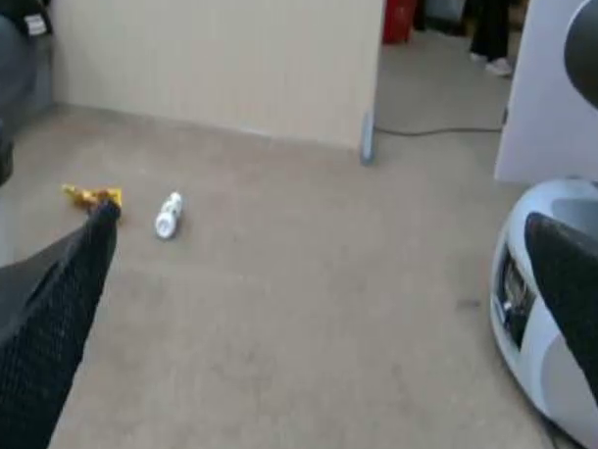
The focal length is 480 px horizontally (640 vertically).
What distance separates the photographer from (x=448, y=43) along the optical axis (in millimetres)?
3923

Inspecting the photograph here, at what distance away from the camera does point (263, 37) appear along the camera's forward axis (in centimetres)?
168.8

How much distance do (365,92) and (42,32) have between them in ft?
3.662

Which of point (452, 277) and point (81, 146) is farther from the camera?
point (81, 146)

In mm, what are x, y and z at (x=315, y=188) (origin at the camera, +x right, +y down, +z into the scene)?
(44, -79, 1464)

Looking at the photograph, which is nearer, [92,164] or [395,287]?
[395,287]

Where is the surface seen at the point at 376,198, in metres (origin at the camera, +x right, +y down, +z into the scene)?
(0.231, -0.057, 1.460)

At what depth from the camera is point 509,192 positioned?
1.610 meters

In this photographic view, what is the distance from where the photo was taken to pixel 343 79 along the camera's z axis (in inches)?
67.46

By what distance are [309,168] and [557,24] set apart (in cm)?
84.6

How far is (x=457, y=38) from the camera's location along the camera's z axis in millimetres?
4165

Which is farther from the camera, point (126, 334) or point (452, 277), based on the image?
point (452, 277)

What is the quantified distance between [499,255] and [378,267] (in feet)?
0.922

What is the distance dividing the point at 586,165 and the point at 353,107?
0.810m

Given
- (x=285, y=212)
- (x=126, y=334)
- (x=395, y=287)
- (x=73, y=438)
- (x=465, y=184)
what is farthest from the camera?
(x=465, y=184)

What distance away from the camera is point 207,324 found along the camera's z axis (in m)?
0.927

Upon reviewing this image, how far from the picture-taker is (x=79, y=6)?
169.3 centimetres

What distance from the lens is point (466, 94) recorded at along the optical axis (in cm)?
261.5

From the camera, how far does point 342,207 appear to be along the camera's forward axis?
1.387 meters

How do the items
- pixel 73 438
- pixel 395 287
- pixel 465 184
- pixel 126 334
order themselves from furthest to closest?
1. pixel 465 184
2. pixel 395 287
3. pixel 126 334
4. pixel 73 438

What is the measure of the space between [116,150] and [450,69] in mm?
2264

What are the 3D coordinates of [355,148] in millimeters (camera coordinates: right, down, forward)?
(202, -207, 1778)

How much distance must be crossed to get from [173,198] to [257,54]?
2.143 ft
